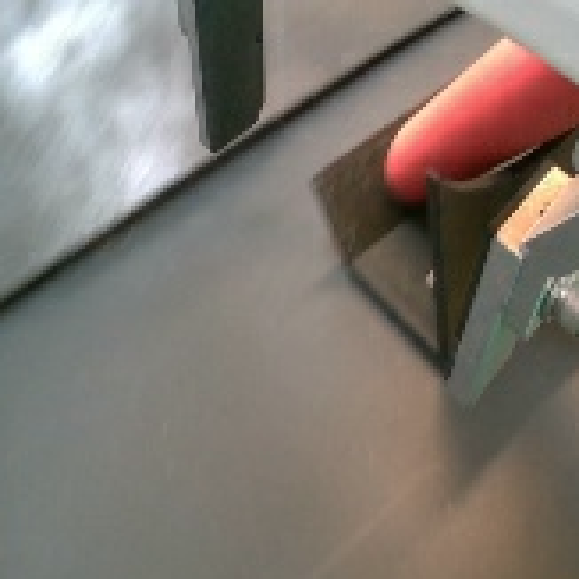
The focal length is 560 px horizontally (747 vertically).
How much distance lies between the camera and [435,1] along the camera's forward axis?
460mm

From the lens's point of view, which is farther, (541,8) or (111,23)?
(111,23)

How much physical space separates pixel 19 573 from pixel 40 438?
0.203 feet

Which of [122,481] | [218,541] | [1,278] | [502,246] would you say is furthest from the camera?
[1,278]

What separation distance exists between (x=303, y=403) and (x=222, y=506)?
0.169ft

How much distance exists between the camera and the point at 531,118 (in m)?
0.199

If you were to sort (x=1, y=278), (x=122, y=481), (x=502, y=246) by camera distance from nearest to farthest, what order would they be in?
(x=502, y=246) → (x=122, y=481) → (x=1, y=278)

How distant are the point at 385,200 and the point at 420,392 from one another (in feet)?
0.309

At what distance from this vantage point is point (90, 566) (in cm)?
23.0

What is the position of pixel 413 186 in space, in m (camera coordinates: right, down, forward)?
(0.064, -0.039, 0.287)

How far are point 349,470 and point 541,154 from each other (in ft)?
0.402

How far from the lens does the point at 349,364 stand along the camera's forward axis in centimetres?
26.2

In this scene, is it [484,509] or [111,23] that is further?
[111,23]

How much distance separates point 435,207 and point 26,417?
0.229 m

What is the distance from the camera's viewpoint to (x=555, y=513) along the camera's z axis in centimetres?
19.2

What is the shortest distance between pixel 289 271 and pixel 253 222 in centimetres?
5.2

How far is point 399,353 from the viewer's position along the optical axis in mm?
258

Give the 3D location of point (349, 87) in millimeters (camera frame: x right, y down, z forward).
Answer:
(47, -117, 440)

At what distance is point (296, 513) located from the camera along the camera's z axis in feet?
0.723

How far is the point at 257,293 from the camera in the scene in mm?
313

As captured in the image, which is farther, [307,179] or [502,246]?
[307,179]

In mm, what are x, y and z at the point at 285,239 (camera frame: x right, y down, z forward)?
(-2, -22, 337)

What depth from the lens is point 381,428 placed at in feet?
0.771
